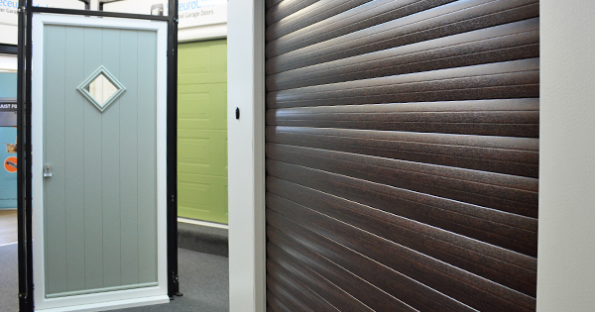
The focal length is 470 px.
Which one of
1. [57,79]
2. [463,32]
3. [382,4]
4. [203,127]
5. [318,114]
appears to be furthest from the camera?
[203,127]

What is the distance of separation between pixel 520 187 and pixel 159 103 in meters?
3.17

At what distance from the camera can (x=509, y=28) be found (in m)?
1.04

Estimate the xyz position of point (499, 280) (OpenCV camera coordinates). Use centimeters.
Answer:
(45, 28, 105)

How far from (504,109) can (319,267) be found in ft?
3.52

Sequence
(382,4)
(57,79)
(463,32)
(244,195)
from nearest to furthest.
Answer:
(463,32) → (382,4) → (244,195) → (57,79)

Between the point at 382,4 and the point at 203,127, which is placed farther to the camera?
the point at 203,127

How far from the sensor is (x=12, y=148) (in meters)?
7.49

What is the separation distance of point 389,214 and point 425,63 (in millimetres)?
457

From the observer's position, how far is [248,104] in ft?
8.25

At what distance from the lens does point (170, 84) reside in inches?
147

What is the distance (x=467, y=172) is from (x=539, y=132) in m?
0.28

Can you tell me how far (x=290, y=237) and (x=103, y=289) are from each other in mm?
2187

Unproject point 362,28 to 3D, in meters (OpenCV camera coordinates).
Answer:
(0.22, -0.43, 1.59)

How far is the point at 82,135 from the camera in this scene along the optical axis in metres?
3.56

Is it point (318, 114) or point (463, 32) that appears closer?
point (463, 32)

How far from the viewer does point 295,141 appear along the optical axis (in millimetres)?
2137

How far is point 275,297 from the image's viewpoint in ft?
7.83

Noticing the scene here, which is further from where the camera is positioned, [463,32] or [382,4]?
[382,4]

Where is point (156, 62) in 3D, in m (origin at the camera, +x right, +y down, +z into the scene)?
(-1.11, -0.73, 3.72)

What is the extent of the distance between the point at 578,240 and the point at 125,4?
6.25m

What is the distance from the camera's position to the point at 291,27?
2.19 meters

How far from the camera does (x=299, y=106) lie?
2.09m
